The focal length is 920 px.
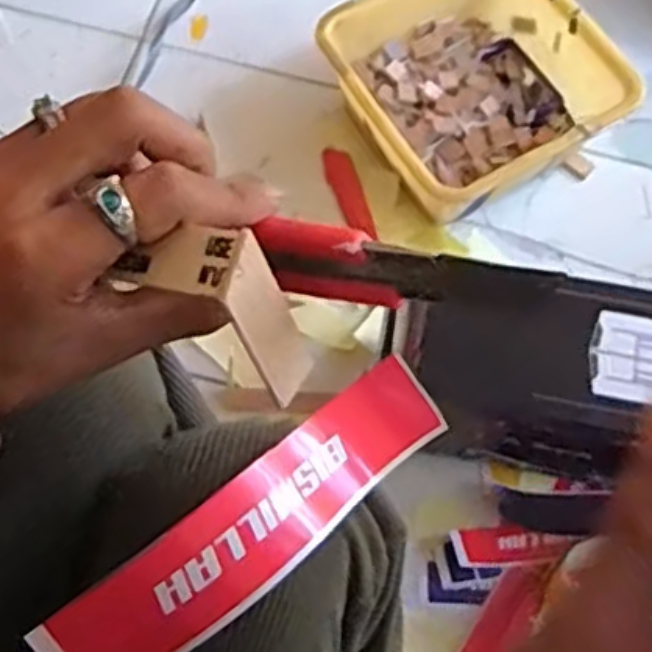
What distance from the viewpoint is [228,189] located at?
0.995 feet

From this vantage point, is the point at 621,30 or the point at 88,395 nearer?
the point at 88,395

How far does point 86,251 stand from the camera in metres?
0.279

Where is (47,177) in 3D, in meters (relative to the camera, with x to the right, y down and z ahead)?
(-0.085, -0.045, 0.281)

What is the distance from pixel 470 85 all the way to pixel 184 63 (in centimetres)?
33.2

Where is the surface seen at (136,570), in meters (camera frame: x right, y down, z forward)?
(-0.075, 0.096, 0.357)

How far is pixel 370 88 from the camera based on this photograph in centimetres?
102.0

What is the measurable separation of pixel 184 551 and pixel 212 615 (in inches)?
1.10

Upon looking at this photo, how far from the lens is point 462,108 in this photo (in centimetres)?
102.7

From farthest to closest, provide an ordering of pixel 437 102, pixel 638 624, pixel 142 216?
pixel 437 102, pixel 142 216, pixel 638 624

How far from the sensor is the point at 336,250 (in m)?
0.303

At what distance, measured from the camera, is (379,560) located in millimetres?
450

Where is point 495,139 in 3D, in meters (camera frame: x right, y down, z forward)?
(0.184, -0.203, 1.017)

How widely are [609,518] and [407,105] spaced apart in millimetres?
831

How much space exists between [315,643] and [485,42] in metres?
0.850

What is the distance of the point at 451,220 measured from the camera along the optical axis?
3.281 feet

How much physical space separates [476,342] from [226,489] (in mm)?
510

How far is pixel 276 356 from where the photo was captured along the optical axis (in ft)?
0.989

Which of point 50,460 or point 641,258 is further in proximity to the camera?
point 641,258

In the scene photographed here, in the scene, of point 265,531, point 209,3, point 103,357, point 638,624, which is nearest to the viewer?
point 638,624

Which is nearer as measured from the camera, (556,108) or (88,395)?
(88,395)

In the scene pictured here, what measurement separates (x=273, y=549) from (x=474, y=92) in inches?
30.72

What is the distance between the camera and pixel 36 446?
404 millimetres
